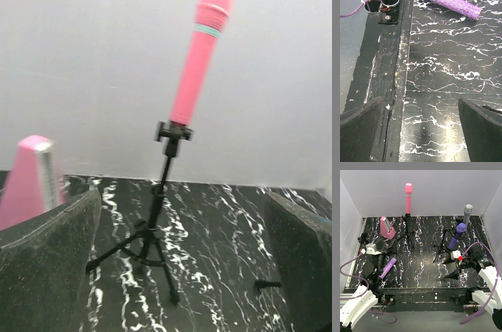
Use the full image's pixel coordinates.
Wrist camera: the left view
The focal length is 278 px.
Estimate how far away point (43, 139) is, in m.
0.409
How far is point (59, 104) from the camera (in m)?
0.602
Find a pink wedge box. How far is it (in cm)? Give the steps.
Location: (28, 181)
Edge pixels: (6, 180), (63, 199)
Apparent size = sqrt((63 - 6)^2 + (199 - 180)^2) = 60 px
Actual size ≈ 9.3 cm
Distance = focal length * actual size / apparent size = 278 * 9.3 / 60 = 43.1 cm
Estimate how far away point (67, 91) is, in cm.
59.3
